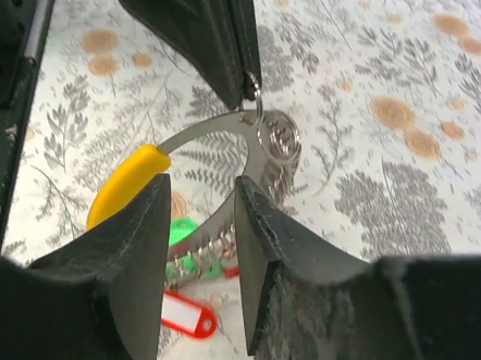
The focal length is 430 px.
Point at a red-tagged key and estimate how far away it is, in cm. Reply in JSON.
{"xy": [184, 315], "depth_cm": 27.6}
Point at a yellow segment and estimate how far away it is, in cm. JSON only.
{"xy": [146, 161], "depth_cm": 17.0}
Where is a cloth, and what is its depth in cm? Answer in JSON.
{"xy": [404, 49], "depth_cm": 46.2}
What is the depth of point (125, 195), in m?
0.175
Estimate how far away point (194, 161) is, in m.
0.355
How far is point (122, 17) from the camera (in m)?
0.475
